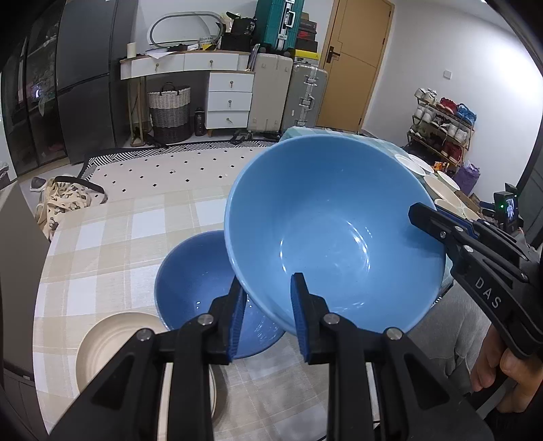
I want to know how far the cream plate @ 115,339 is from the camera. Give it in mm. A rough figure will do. In camera coordinates, the cream plate @ 115,339 has a depth of 200 millimeters.
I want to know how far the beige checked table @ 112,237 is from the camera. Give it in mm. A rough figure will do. As far as I can tell, the beige checked table @ 112,237 is 332 millimeters from the camera.
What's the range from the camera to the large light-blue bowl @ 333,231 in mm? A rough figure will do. The depth of the large light-blue bowl @ 333,231 is 194 millimeters.
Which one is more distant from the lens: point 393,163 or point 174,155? Between point 393,163 and point 174,155, the greater distance from the camera belongs to point 174,155.
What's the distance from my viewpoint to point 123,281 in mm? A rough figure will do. As far as I can tell, point 123,281 is 279 millimeters from the camera.
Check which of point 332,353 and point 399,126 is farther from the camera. Between point 332,353 and point 399,126, the object deeper in the scene is point 399,126.
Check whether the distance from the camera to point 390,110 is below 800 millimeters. No
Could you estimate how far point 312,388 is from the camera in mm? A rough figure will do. Point 312,388 is at a depth of 215 millimeters.
